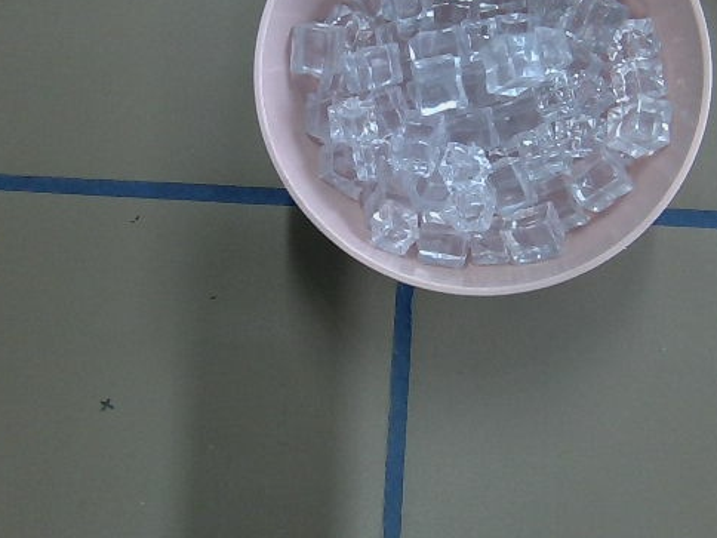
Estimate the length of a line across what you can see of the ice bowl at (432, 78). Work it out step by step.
True size ~ 20.4 cm
Edges: (254, 78), (710, 78)
Size in pixels = 710 - 254 = 456 px
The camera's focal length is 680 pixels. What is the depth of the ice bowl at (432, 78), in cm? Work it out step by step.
Depth = focal length * true size / size in pixels = 680 * 20.4 / 456 = 30.4 cm
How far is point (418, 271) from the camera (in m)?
0.312
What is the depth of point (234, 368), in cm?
39.2
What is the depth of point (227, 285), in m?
0.397
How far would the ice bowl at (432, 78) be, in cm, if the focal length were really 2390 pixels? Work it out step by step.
Depth = focal length * true size / size in pixels = 2390 * 20.4 / 456 = 106.9 cm
